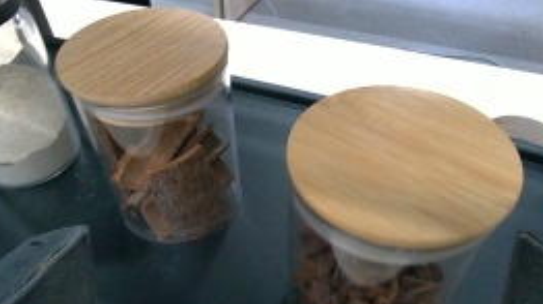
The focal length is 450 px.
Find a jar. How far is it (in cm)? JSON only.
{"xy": [405, 170], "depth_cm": 13.0}
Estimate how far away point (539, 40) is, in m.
1.625
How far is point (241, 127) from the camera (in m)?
0.280
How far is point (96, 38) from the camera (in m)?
0.183
